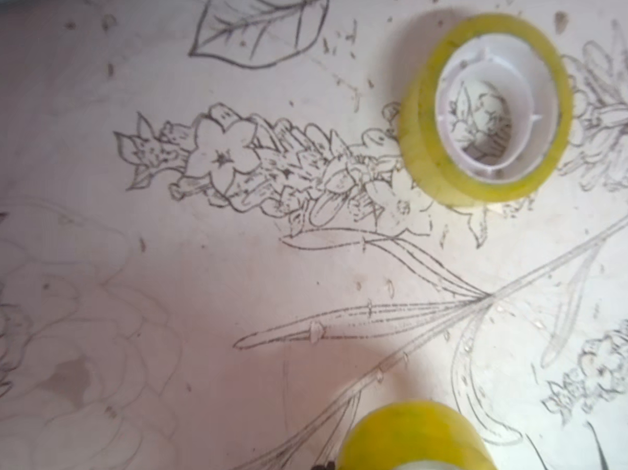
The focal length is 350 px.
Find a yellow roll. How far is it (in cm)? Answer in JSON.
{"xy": [447, 181], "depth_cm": 9.2}
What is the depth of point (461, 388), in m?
0.12
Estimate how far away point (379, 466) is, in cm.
8.3
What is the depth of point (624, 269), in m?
0.12
